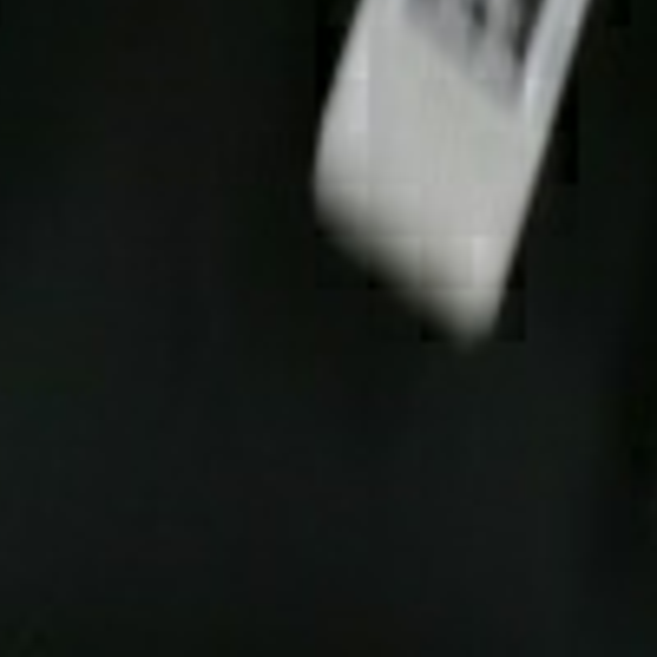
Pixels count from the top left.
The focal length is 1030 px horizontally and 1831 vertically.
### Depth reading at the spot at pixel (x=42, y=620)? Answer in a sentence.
The camera's distance to the spot at pixel (x=42, y=620) comes out to 187 mm.

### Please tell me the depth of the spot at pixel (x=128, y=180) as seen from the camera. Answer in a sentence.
The spot at pixel (x=128, y=180) has a depth from the camera of 190 mm.

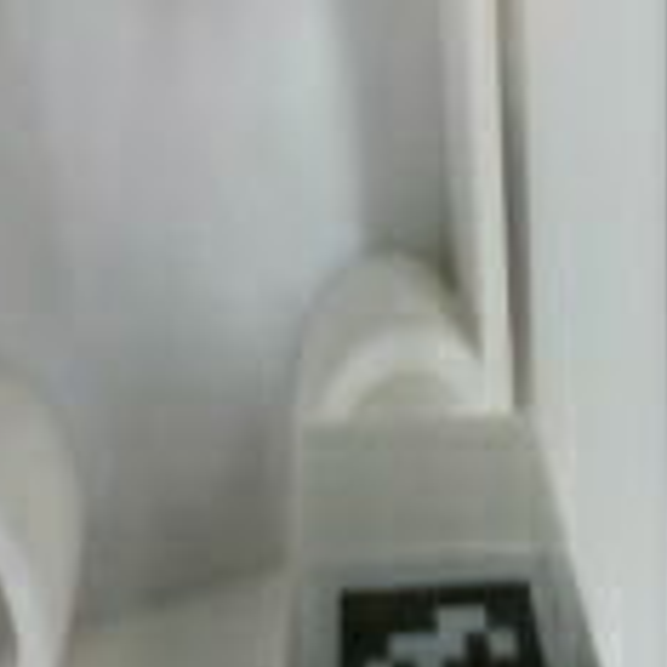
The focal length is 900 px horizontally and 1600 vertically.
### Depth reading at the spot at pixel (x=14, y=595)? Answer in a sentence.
The camera's distance to the spot at pixel (x=14, y=595) comes out to 137 mm.

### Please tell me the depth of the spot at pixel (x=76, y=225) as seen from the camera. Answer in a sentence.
The spot at pixel (x=76, y=225) has a depth from the camera of 152 mm.

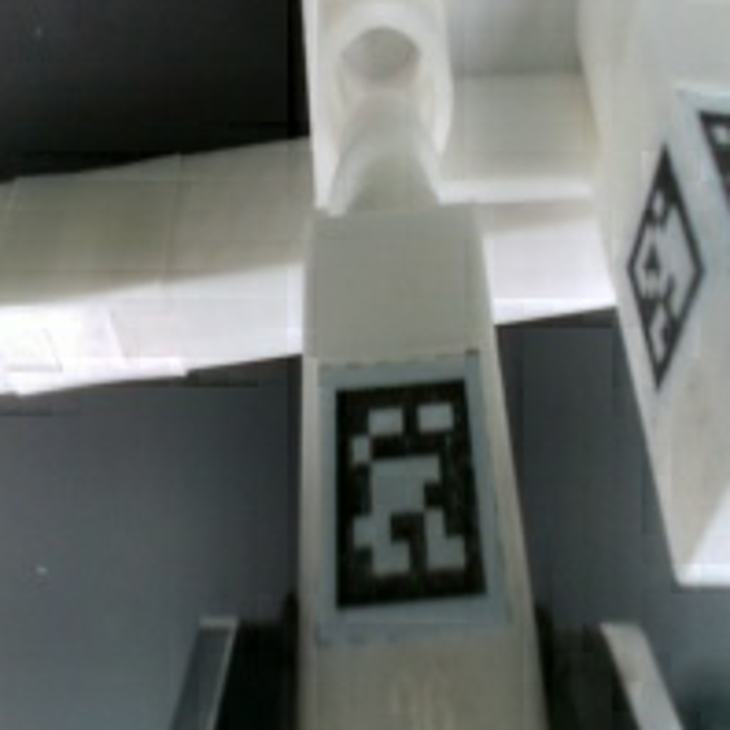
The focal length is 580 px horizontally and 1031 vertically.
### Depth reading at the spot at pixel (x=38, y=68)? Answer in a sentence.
The camera's distance to the spot at pixel (x=38, y=68) comes out to 163 mm.

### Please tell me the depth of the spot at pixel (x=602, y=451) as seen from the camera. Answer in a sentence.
The spot at pixel (x=602, y=451) has a depth from the camera of 250 mm.

